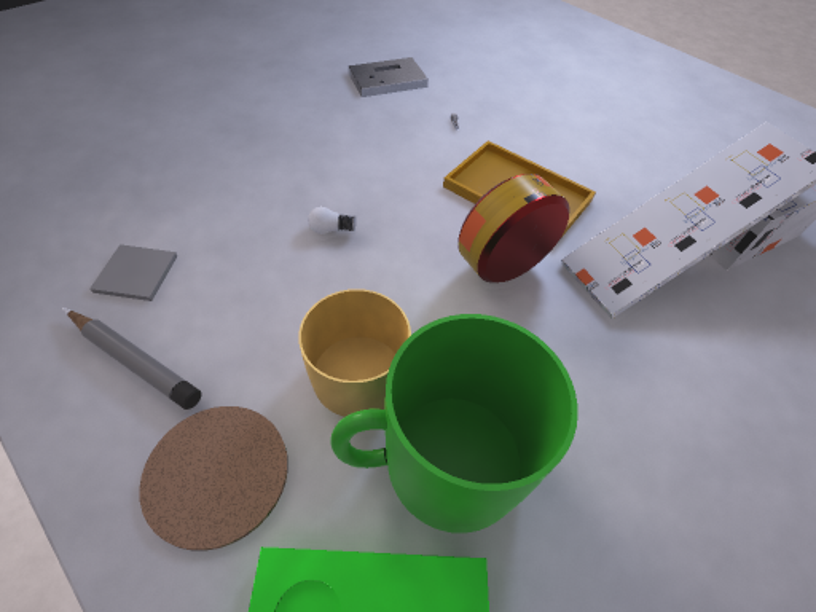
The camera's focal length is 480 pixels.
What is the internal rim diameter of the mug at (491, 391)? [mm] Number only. 86
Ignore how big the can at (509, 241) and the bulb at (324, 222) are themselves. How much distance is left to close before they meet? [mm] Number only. 93
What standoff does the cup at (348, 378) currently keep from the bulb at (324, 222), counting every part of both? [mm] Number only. 101
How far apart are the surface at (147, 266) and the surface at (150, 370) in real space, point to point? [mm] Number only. 104
